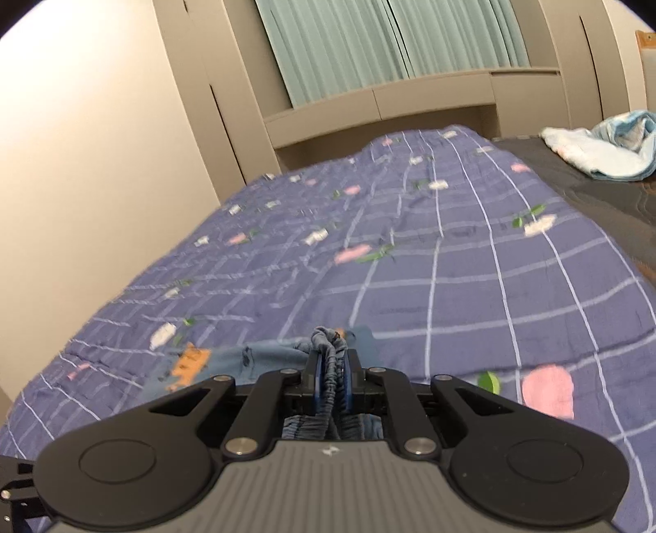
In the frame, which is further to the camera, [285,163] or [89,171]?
[285,163]

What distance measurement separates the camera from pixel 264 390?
0.271ft

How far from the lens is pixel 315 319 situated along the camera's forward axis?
0.939ft

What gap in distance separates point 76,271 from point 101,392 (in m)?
1.164

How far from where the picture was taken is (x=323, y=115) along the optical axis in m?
1.547

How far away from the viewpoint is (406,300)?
0.882 ft

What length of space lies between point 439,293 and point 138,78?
82.40 inches

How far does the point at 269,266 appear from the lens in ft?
1.548

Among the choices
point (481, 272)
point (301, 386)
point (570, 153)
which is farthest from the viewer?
point (570, 153)

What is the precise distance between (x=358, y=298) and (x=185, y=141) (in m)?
1.983

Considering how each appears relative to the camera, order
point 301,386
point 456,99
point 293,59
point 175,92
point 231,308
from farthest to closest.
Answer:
1. point 293,59
2. point 175,92
3. point 456,99
4. point 231,308
5. point 301,386

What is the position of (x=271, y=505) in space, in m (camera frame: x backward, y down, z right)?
(-0.040, 0.037, -0.010)

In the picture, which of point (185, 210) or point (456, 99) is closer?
point (456, 99)

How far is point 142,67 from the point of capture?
1.273 m

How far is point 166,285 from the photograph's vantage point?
54.4 centimetres

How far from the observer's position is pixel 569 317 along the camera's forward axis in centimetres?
18.9

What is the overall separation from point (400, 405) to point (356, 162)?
3.440 ft

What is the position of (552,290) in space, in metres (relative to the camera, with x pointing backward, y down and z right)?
(-0.217, 0.004, 0.193)

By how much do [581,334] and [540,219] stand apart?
0.195 meters

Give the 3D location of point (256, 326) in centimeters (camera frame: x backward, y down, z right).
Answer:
(-32.5, 4.4, -8.4)

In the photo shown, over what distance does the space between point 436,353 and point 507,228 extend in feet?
0.727

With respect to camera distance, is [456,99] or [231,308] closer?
[231,308]

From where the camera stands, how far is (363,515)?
0.125ft
